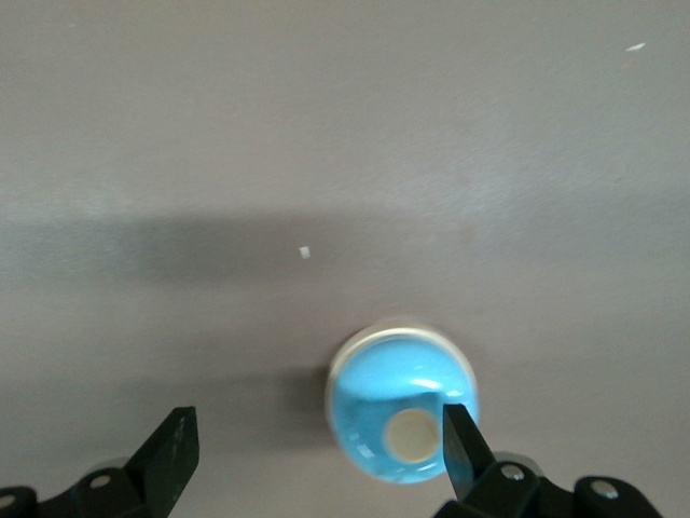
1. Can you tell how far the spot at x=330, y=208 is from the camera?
I'd estimate 18.3 centimetres.
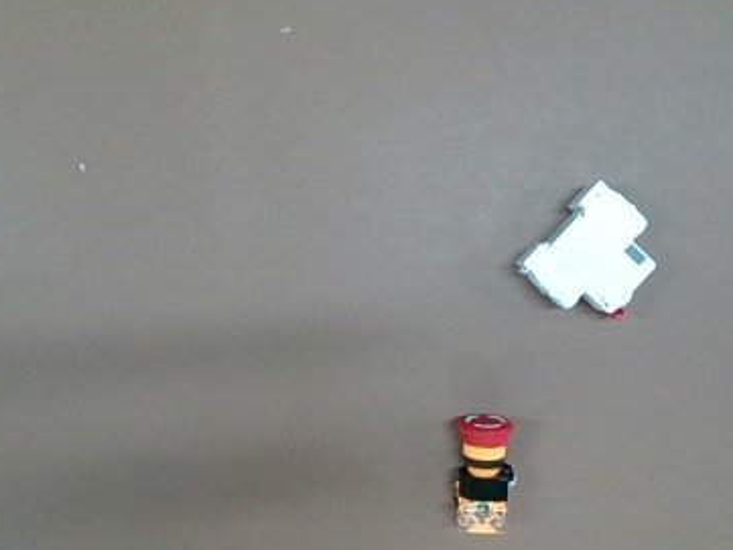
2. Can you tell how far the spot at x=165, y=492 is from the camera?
I'd estimate 55.7 centimetres.
